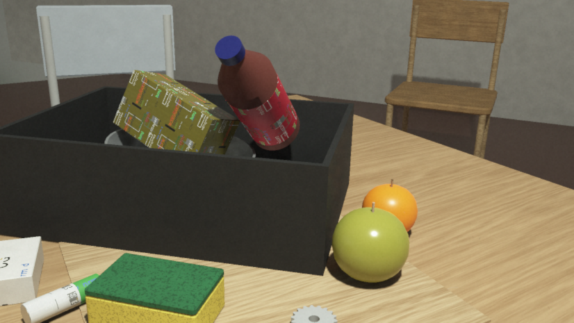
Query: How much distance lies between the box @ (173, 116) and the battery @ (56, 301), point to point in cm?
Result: 25.5 cm
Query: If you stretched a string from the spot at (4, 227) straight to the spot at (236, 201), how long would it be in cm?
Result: 28.4 cm
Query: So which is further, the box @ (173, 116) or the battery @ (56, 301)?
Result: the box
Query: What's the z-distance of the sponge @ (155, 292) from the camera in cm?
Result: 45.9 cm
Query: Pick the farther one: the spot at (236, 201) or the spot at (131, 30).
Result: the spot at (131, 30)
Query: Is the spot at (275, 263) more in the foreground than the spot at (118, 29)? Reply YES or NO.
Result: YES
